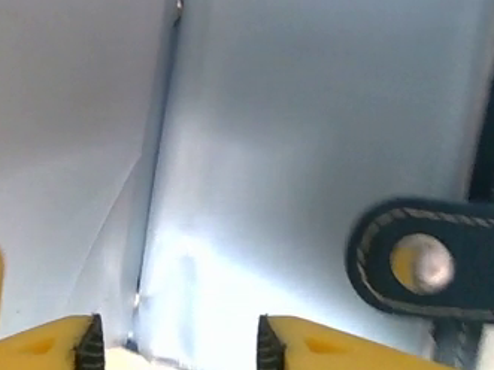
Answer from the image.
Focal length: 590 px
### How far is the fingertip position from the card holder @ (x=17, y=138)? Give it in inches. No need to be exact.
2

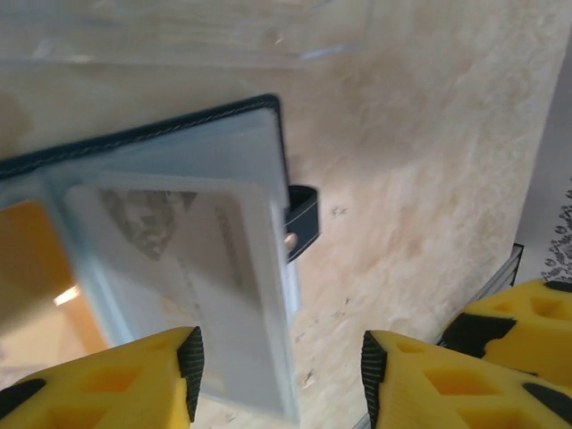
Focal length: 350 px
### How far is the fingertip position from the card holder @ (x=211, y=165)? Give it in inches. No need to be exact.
3

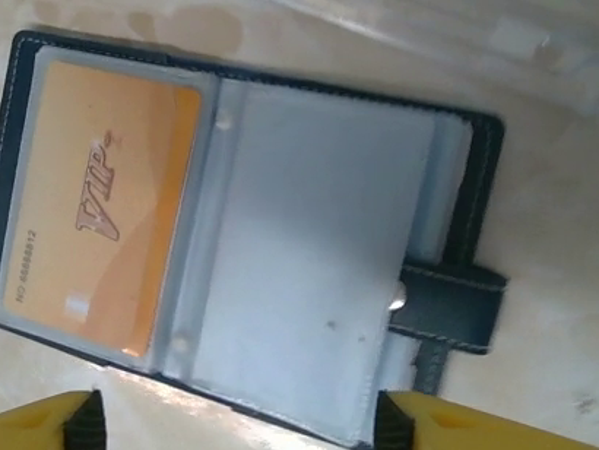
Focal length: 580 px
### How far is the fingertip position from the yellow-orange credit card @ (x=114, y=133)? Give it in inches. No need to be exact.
4

